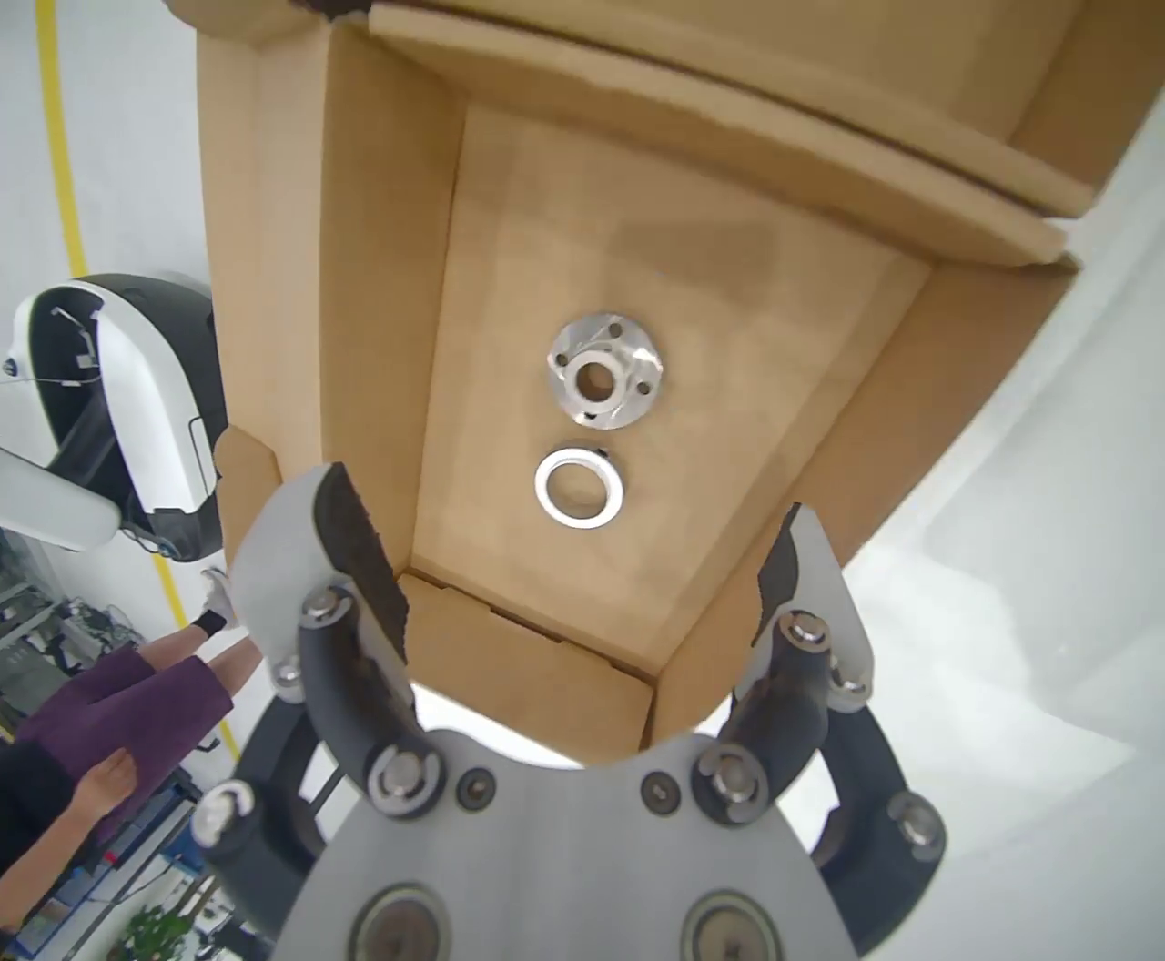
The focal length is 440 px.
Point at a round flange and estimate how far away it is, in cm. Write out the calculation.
Position in the image: (604, 369)
Edge pixels: (578, 319), (630, 422)
Apparent size = √((630 - 578)² + (422 - 319)²) = 115 px
Physical size ≈ 5.5 cm
Distance = focal length · physical size / apparent size = 440 · 5.5 / 115 = 21.0 cm
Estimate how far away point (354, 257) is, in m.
0.18
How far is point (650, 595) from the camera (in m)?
0.28
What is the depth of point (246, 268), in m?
0.31
